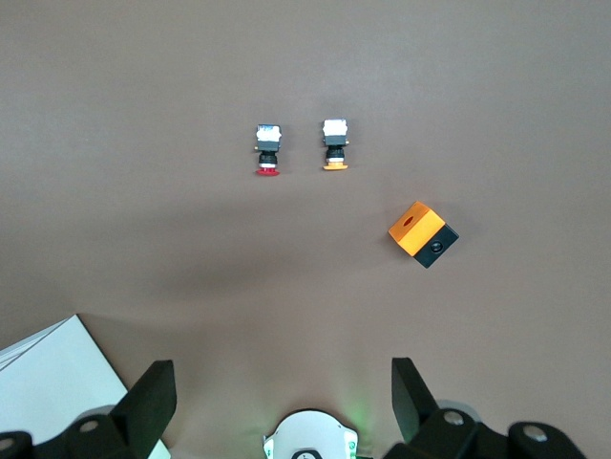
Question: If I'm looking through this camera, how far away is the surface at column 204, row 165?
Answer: 60.9 centimeters

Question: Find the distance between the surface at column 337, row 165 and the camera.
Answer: 57.9 centimeters

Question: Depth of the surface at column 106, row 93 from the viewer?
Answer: 58.0 centimeters

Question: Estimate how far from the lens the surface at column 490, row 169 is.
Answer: 60.7 centimeters

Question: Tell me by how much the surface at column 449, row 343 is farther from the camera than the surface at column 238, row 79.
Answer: 11.9 centimeters

